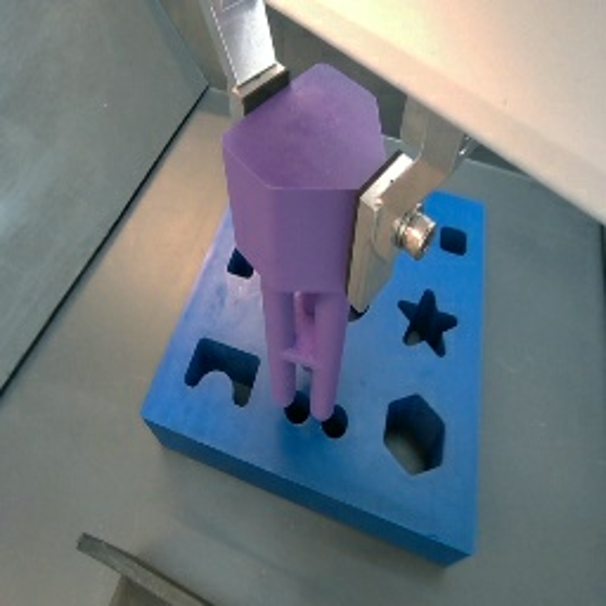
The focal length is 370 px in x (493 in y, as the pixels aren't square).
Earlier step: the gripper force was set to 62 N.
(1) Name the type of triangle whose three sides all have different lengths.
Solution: A scalene triangle
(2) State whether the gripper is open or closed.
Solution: The gripper is closed around an object.
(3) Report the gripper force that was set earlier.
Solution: 62 N
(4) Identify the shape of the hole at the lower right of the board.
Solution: It is a hexagonal hole.
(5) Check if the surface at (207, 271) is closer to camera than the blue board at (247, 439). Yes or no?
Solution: No.
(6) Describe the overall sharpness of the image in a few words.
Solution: Slightly soft and low-resolution
